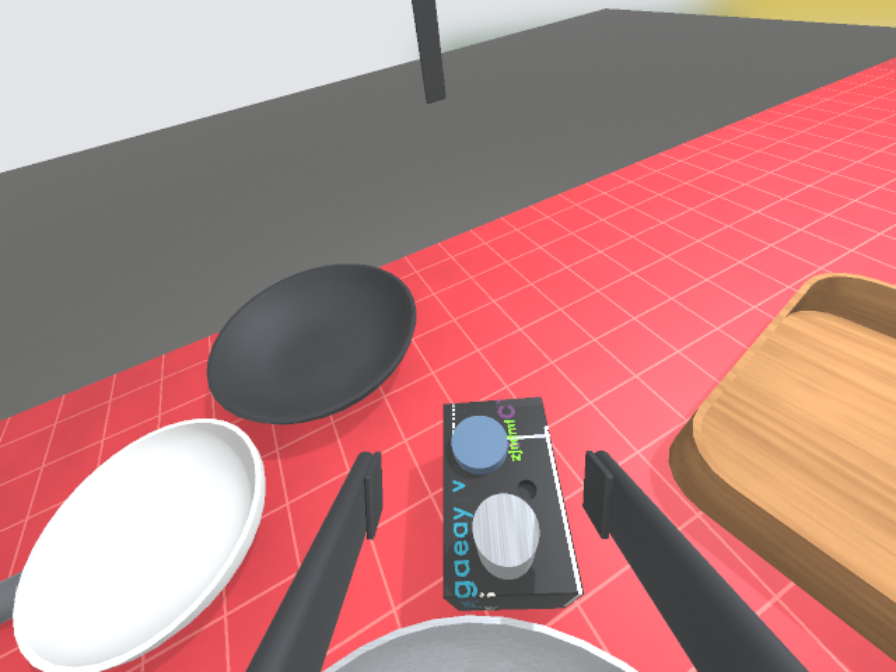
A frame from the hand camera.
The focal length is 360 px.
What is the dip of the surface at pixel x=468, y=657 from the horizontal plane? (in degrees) 51
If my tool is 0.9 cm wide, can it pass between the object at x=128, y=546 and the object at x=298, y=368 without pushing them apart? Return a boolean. False
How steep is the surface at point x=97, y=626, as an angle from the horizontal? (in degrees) 40
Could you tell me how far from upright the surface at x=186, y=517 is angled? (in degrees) 90
